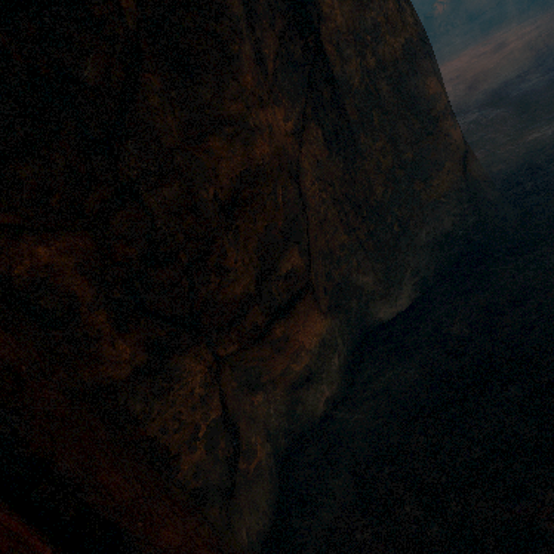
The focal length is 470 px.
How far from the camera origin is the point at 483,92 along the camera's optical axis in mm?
11024

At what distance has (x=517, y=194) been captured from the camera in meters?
6.30

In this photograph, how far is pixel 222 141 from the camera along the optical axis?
3.35 meters

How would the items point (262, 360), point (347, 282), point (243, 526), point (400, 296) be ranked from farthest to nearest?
point (400, 296)
point (347, 282)
point (262, 360)
point (243, 526)

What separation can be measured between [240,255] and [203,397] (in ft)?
3.59

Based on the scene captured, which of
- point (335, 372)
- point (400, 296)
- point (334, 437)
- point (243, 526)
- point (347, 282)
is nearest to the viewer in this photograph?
point (243, 526)

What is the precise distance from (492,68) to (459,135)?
7609 mm

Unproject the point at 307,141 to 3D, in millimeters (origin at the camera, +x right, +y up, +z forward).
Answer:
(268, 1175, 4413)

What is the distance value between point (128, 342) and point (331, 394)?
2331 mm

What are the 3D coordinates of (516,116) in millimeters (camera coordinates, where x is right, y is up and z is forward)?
(4145, 2718, 8682)

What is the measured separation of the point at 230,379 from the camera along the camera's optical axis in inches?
149

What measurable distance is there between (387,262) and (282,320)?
186cm

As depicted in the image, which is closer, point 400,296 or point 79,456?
point 79,456

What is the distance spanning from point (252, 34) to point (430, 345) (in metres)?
3.15

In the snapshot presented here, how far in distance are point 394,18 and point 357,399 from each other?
395 centimetres

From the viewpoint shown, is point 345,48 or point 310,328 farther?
point 345,48

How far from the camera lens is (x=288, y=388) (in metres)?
4.33

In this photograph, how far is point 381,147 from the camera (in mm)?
5250

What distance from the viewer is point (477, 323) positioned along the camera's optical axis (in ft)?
15.1

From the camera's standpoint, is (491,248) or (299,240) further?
(491,248)

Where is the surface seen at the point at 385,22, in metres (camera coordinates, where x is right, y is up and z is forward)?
(1.10, 2.53, 5.19)

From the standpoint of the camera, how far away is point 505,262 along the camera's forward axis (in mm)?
5235

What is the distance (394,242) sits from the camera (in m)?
5.36
